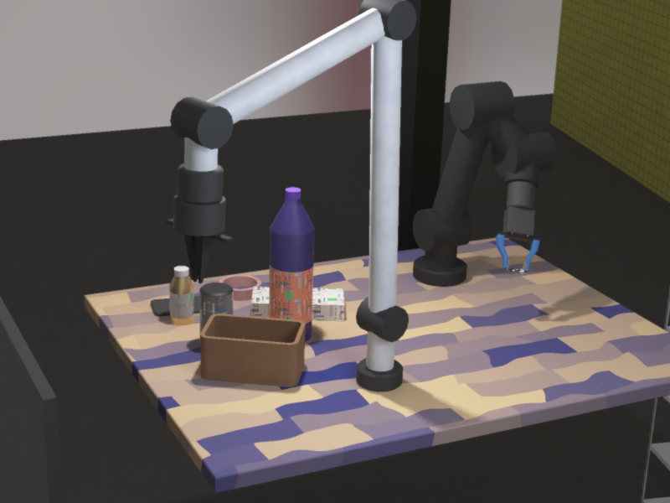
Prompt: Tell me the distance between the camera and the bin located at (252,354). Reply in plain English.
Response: 2.29m from the camera.

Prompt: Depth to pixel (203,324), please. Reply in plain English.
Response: It's about 2.42m away.

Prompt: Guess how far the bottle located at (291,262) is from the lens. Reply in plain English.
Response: About 2.42m.

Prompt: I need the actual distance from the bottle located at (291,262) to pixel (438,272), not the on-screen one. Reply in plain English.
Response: Around 0.48m, point to point.

